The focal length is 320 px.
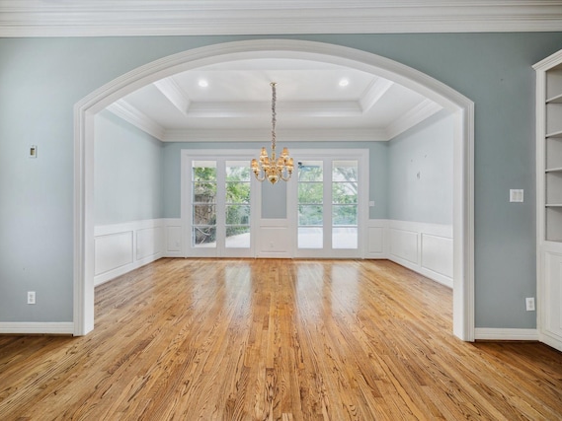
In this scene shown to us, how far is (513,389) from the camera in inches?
81.9

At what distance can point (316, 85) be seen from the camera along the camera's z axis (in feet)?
16.6

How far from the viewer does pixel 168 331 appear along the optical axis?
9.38ft

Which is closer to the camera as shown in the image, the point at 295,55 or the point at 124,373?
the point at 124,373

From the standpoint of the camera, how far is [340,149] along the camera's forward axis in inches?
275

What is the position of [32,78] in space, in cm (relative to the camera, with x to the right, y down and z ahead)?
(-227, -121, 278)

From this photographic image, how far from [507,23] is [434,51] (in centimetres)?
66

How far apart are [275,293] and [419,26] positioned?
3.33 m

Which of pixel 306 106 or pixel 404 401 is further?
pixel 306 106

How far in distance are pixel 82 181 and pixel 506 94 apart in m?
3.88

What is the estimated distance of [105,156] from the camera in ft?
15.4

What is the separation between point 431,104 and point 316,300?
3.57 m

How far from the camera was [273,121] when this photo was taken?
5565 mm

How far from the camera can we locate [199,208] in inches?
278

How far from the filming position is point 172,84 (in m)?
4.87

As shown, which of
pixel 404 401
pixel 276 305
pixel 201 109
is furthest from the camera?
pixel 201 109

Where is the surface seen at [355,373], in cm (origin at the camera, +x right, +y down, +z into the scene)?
(51, 113, 221)

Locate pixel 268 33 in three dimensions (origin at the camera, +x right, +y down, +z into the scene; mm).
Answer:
(-120, -1591, 2819)

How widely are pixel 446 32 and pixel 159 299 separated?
13.6ft

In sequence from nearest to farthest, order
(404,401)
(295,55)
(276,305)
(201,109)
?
1. (404,401)
2. (295,55)
3. (276,305)
4. (201,109)

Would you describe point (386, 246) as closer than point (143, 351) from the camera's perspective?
No

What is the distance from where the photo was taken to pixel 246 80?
4.79 meters

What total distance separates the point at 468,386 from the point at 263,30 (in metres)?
3.16
